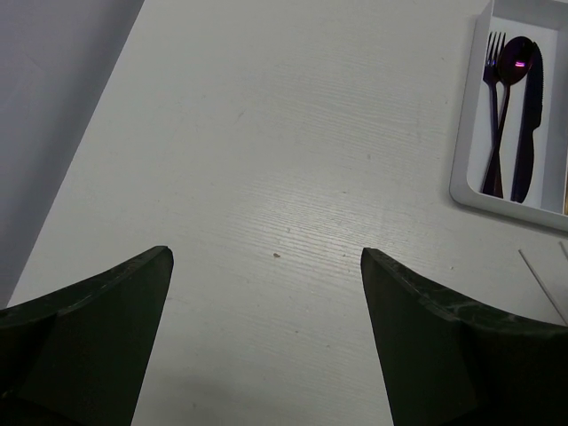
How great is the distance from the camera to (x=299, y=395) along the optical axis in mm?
336

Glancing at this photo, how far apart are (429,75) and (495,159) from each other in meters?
0.127

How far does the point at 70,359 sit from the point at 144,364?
0.048 m

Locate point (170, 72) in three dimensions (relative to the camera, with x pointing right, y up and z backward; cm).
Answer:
(-12.9, 17.5, -42.0)

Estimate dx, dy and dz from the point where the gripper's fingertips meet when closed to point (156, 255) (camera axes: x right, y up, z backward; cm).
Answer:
(-4.1, 0.2, 1.5)

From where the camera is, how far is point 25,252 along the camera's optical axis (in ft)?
1.227

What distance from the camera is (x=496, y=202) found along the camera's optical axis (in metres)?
0.353

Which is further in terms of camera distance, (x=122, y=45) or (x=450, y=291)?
(x=122, y=45)

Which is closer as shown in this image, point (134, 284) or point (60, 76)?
point (134, 284)

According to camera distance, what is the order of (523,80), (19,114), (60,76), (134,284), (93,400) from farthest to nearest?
(523,80) > (60,76) > (19,114) > (134,284) > (93,400)

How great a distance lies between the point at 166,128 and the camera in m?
0.402

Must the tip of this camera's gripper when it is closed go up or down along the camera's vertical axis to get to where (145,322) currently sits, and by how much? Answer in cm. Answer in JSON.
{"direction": "down", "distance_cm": 2.1}

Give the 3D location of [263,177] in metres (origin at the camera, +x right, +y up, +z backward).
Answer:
(-0.016, 0.043, -0.389)

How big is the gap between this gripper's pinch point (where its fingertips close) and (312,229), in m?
0.230

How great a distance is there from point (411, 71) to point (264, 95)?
0.601ft

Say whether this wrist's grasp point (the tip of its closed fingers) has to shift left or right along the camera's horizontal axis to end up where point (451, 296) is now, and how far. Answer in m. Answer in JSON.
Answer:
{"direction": "right", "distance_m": 0.051}

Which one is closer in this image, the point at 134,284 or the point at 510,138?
the point at 134,284

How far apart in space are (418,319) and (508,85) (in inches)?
17.38

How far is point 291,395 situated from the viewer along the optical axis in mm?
336

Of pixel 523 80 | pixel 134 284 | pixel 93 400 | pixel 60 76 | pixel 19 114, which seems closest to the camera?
pixel 93 400

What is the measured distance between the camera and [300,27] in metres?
0.436

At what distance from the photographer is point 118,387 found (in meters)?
0.103

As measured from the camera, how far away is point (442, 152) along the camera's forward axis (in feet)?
1.306

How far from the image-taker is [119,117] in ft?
1.329

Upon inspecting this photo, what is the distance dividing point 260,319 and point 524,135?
0.363 m

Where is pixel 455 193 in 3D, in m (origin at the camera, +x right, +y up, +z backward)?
(0.193, 0.025, -0.374)

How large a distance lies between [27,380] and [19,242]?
39.1cm
